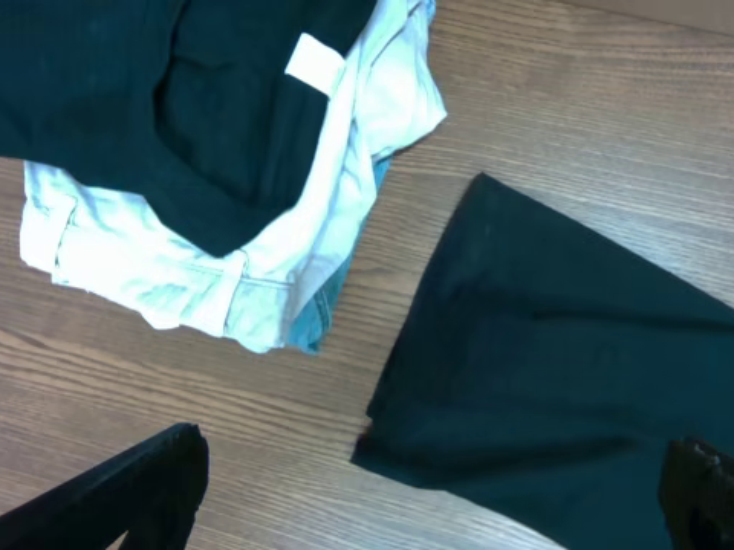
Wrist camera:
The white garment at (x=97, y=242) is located 33.8 centimetres from the end effector's fingertips.
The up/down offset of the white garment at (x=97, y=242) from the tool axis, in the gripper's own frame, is 5.4 centimetres down.
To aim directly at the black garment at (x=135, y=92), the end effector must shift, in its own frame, up.
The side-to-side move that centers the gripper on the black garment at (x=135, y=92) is 16.4 centimetres left.
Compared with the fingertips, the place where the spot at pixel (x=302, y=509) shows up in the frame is lower.
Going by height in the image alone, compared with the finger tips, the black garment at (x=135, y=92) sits higher.
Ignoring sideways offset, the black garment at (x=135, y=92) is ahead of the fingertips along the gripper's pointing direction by 21.3 centimetres.
